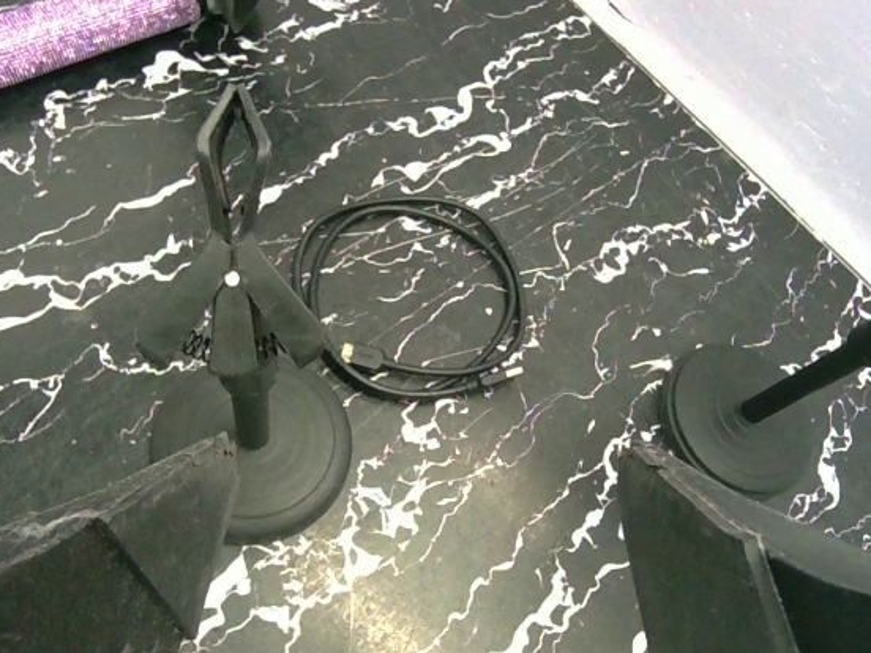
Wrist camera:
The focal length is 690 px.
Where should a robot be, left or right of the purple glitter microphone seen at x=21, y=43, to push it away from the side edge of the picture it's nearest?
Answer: Left
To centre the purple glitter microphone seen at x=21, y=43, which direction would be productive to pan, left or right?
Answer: Left
